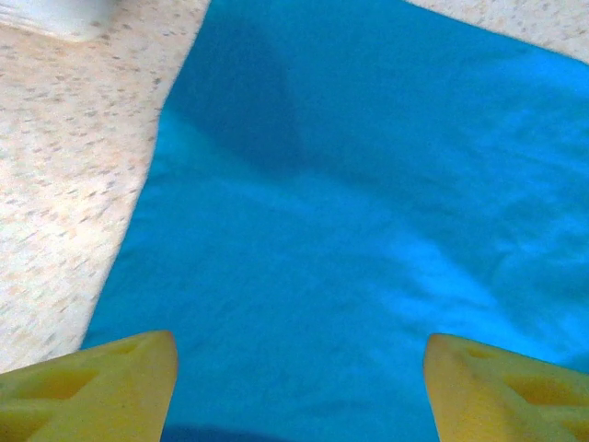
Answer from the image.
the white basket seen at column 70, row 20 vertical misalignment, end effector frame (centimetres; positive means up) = 8
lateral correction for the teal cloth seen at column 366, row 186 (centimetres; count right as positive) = 4
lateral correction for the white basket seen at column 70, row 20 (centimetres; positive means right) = -11
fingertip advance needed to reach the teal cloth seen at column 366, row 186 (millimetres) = 123
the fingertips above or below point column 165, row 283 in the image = below
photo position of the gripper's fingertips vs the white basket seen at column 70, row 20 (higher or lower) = lower
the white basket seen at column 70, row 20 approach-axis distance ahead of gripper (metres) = 0.13
